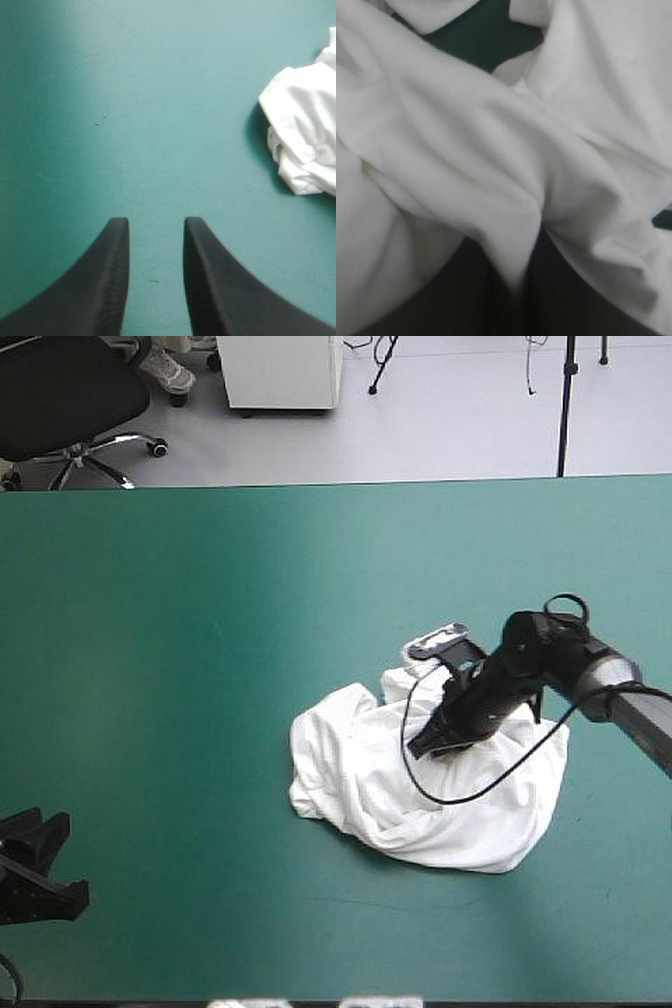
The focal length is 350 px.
<question>What advance is still needed to bring the fingertips level with the T-shirt at [330, 119] in cm? Number only.</question>
<answer>24.0</answer>
<question>gripper has to go right for the T-shirt at [330, 119]?</question>
<answer>Yes.</answer>
